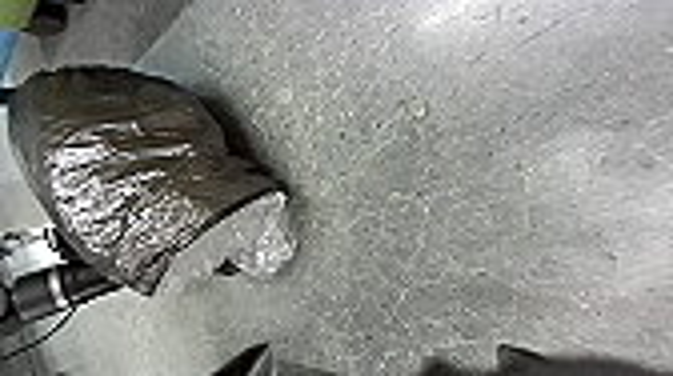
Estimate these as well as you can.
Does the bag at pixel (142,170) fall at a range of less than 80 cm from the camera? Write 1 for yes and 0 for no.
Answer:
1
As seen in the photo, which lies farther from the camera: the point at (606,174) or the point at (154,150)? Reply in plain English.
Answer:
Ranking the point at (606,174) and the point at (154,150) by depth, the farther comes out as the point at (154,150).
how much farther is the point at (414,126) compared to the point at (570,254)
I need it in centimeters. No need to be exact. Reply in plain English.
Answer:
Relative to the point at (570,254), the point at (414,126) is further back by 5 cm.
Less than 20 cm from the camera: is that where the point at (338,230) is? Write 1 for yes and 0 for no.
Answer:
0
Please report the distance between the lens and the point at (222,306). I need it in centimeters. No need to be exact. Reply in plain English.
Answer:
Along the camera's viewing axis, the point at (222,306) is 61 cm out.
